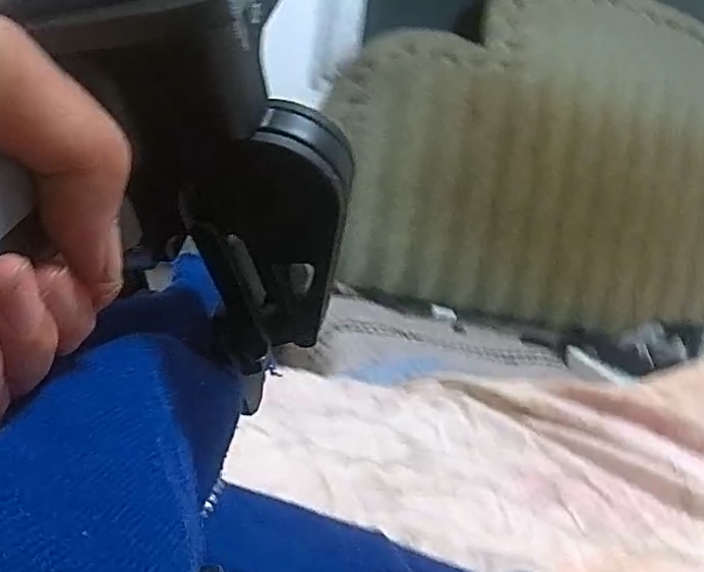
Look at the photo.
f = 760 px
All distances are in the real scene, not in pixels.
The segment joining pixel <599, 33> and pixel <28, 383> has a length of 1.67 meters.
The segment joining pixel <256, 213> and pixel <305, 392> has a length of 0.44 meters.
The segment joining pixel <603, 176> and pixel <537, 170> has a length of 0.17 meters.
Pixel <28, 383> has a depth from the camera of 0.16 meters.
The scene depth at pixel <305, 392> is 0.65 meters.
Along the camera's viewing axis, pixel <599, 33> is 1.58 meters out.
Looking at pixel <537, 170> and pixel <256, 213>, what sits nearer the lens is pixel <256, 213>.
